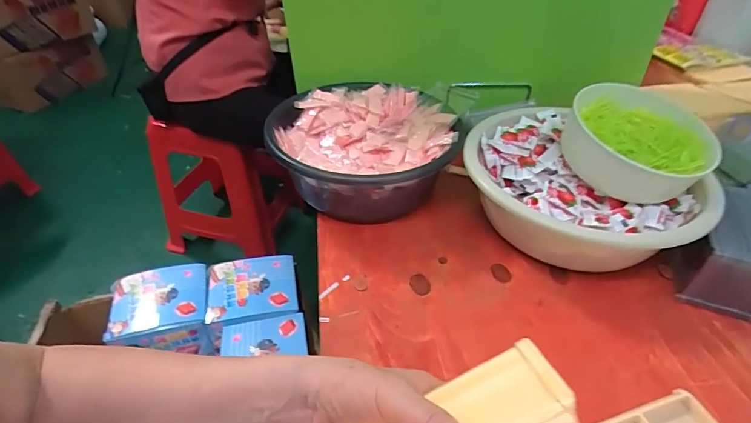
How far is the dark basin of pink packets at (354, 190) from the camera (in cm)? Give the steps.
Endpoints: (265, 121), (456, 156)
Physical span ~ 27.8 cm
Span in pixels = sqrt((456 - 265)**2 + (156 - 121)**2) = 194 px
Focal length ~ 420 px
Distance from the camera = focal length * physical span / span in pixels = 420 * 27.8 / 194 = 60.2 cm
